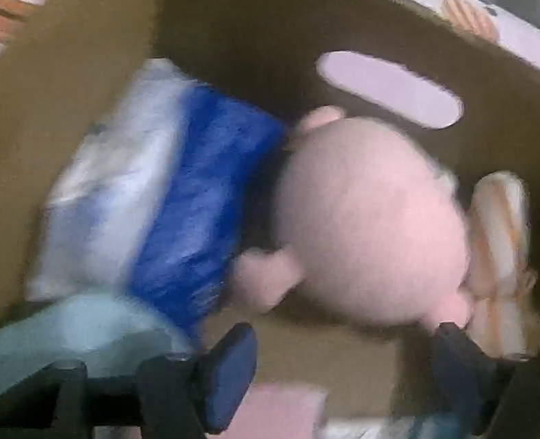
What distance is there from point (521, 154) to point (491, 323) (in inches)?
3.63

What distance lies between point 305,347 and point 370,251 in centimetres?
6.3

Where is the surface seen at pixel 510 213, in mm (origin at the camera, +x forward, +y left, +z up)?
(247, -126, 3)

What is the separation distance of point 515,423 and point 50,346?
0.495ft

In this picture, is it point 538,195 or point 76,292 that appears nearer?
point 76,292

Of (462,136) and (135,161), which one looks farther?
(462,136)

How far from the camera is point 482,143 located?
250 millimetres

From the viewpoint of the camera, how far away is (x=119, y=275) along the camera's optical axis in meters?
0.19

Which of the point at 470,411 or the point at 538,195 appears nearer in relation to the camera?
the point at 470,411

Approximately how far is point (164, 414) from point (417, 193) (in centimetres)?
14.3

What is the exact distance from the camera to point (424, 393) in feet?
0.73

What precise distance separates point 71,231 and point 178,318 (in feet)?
0.18

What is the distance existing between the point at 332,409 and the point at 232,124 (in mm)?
136

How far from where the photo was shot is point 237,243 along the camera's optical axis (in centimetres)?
21.3

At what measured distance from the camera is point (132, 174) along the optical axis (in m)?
0.21

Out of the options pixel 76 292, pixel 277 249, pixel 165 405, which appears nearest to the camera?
pixel 165 405

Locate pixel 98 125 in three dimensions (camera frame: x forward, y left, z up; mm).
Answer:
(228, 81, 43)

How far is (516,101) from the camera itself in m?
0.22

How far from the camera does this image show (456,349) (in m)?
0.11

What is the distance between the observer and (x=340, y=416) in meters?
0.21

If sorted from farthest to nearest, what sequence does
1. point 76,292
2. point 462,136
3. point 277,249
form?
point 462,136 → point 277,249 → point 76,292

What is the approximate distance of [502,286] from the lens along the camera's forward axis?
9.17 inches

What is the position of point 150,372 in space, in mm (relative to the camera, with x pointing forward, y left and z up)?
(98, 25, -31)
